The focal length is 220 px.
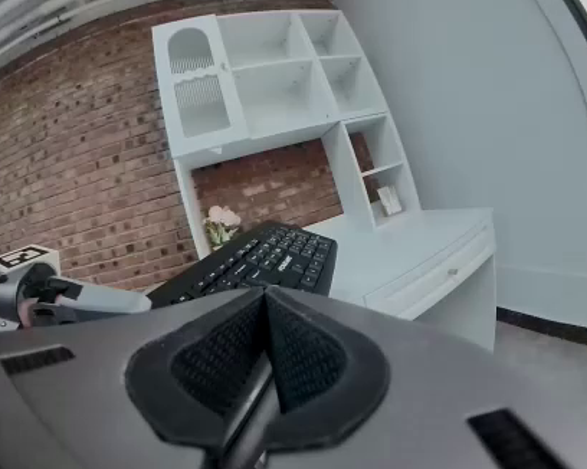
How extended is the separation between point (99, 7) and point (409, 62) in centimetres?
211.3

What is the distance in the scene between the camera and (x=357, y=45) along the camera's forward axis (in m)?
0.86

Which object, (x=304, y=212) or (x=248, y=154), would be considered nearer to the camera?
(x=248, y=154)

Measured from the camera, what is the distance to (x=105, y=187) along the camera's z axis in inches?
34.64

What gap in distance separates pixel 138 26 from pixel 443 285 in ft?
6.77

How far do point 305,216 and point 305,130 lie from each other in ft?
1.58

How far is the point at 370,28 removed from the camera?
101.9cm

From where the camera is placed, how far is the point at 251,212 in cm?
111.6

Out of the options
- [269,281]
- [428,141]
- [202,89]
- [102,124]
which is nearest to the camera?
[269,281]

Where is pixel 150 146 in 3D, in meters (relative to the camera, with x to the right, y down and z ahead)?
(-0.751, -0.435, 0.923)

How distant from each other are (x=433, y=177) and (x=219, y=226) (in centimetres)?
121.7

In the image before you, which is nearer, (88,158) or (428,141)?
(88,158)

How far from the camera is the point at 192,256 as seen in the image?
1055 millimetres

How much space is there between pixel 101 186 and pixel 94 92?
589mm

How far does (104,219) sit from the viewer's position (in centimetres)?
89.8

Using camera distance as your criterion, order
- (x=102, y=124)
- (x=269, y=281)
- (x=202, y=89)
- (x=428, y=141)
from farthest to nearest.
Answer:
(x=428, y=141) > (x=102, y=124) > (x=202, y=89) > (x=269, y=281)

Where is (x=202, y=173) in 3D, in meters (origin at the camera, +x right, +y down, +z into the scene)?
(-0.469, -0.302, 1.019)

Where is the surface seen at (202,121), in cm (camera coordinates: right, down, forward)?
(-35.2, -42.6, 71.1)

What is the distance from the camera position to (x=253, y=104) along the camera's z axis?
0.98m

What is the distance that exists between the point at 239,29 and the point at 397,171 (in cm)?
110.7

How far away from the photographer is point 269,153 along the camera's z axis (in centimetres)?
110.8

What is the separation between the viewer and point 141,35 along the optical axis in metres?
0.79

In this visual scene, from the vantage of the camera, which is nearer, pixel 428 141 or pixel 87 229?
pixel 87 229
